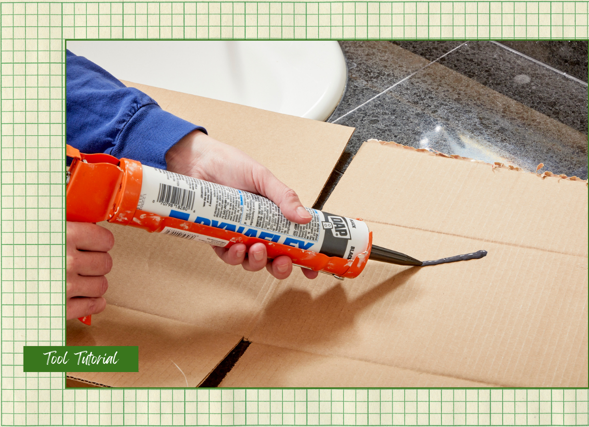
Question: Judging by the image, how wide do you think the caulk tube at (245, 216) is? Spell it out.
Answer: two inches

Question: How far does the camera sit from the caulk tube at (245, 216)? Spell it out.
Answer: twenty-one inches

